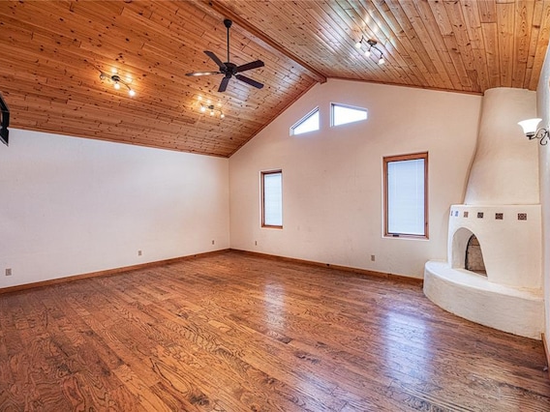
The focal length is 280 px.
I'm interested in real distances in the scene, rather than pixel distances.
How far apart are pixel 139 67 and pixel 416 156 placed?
15.6ft

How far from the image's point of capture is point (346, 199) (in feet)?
18.7

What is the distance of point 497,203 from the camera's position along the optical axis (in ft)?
11.8

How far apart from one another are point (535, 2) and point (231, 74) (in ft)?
9.89

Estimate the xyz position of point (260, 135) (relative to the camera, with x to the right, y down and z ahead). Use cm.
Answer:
(-38, -186, 727)

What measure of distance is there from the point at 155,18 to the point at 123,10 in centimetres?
37

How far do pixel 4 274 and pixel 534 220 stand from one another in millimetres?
7619

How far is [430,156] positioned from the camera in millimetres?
4673

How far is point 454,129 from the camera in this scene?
4446 mm

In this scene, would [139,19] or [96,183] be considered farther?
[96,183]

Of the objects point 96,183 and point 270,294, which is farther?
point 96,183

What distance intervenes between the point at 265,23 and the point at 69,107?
11.5ft

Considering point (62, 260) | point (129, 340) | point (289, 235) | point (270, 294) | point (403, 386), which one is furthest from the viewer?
point (289, 235)

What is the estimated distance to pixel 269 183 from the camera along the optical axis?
288 inches

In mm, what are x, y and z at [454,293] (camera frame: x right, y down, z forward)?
(2217, 1083, 3434)

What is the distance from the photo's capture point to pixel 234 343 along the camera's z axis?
9.10ft

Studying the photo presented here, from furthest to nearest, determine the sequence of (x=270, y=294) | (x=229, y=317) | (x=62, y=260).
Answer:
1. (x=62, y=260)
2. (x=270, y=294)
3. (x=229, y=317)

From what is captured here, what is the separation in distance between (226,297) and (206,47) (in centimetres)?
386

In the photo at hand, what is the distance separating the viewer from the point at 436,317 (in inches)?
132

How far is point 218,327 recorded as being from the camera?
3.15m

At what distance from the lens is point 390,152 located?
5103 millimetres

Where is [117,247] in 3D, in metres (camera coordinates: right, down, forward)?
(-3.39, 0.88, 5.86)

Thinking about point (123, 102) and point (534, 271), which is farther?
point (123, 102)
